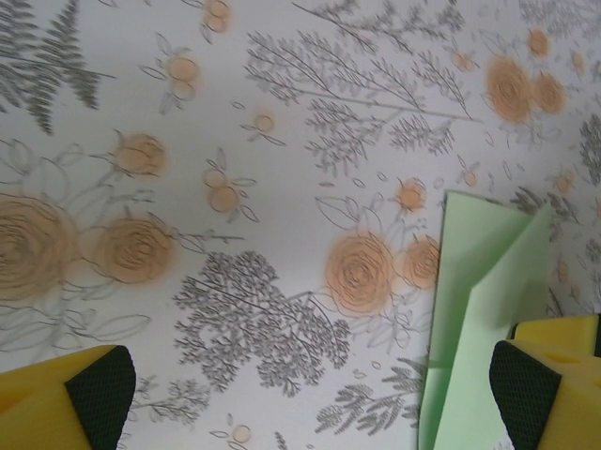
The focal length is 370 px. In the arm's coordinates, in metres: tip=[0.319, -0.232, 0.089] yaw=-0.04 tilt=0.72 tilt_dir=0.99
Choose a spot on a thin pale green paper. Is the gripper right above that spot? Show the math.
Thin pale green paper: pixel (495, 244)
Where the gripper would land: (239, 327)
Error right in the picture ≈ 0.159 m
Error up in the picture ≈ 0.041 m
Picture right, in the arm's axes = (cos(yaw), sin(yaw)) = (cos(-0.04), sin(-0.04)) = (0.999, -0.040)
Picture up, in the arm's axes = (-sin(yaw), cos(yaw)) = (0.040, 0.999)
Move = error right × picture right + error up × picture up = 0.159 × (0.999, -0.040) + 0.041 × (0.040, 0.999) = (0.160, 0.035) m
New position = tip + move = (0.319, -0.232) + (0.160, 0.035) = (0.479, -0.197) m
Distance to move = √(0.160² + 0.035²) = 0.164 m
Lined up (within 0.02 m)? 0.164 ≥ 0.02, so no
